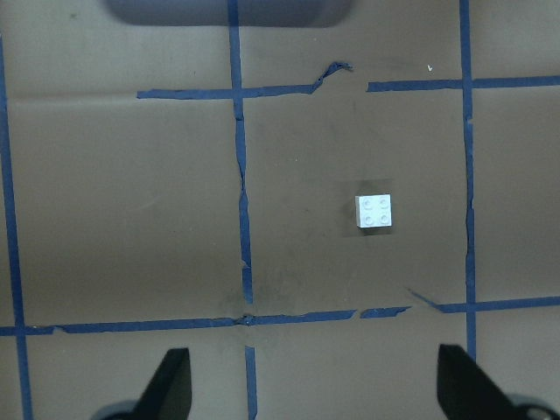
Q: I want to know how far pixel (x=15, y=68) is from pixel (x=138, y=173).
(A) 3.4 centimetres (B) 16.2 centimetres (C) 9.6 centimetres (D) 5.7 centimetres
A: B
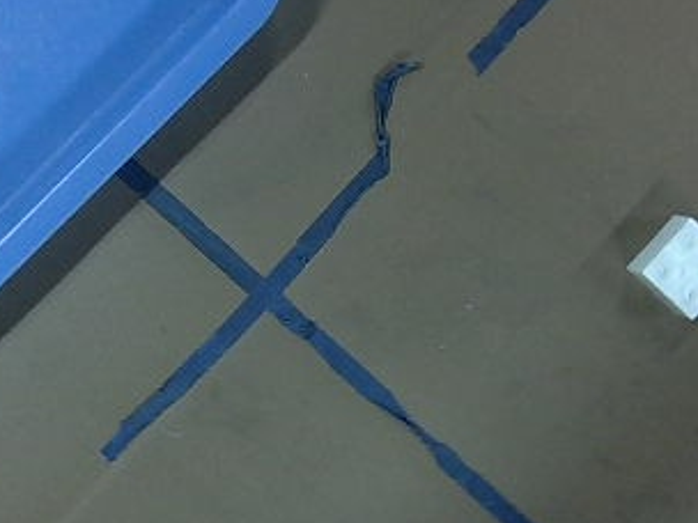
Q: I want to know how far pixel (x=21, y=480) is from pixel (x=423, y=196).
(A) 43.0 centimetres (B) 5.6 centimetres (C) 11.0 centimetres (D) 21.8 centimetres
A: D
